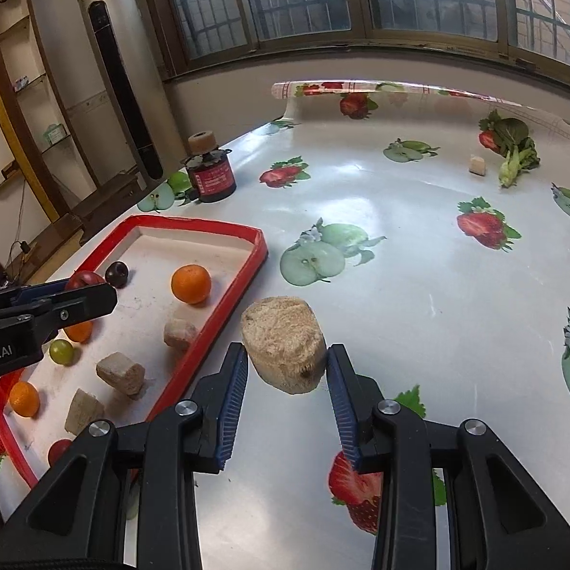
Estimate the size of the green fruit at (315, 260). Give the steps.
Actual size: about 5.8 cm
Endpoints: (281, 272), (341, 252)
Size in the image = sqrt((341 - 281)^2 + (272 - 252)^2) = 63 px
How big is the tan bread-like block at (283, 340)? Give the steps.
Actual size: about 4.3 cm
Endpoints: (265, 298), (306, 392)
Size in the image = sqrt((306 - 265)^2 + (392 - 298)^2) = 103 px
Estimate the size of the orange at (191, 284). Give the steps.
Actual size: about 3.3 cm
Endpoints: (191, 264), (191, 304)
Size in the image = 304 - 264 = 40 px
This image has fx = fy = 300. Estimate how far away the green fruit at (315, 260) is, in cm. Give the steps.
Distance from the camera = focal length * actual size / size in the image = 300 * 5.8 / 63 = 27.6 cm
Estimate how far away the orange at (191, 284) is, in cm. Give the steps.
Distance from the camera = focal length * actual size / size in the image = 300 * 3.3 / 40 = 24.8 cm
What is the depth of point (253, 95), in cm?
143.6
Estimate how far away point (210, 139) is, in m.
0.328
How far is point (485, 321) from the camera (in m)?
0.188
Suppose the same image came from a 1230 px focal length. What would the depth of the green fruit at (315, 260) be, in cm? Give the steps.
Distance from the camera = focal length * actual size / size in the image = 1230 * 5.8 / 63 = 113.2 cm
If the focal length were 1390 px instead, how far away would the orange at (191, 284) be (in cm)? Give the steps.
Distance from the camera = focal length * actual size / size in the image = 1390 * 3.3 / 40 = 114.7 cm
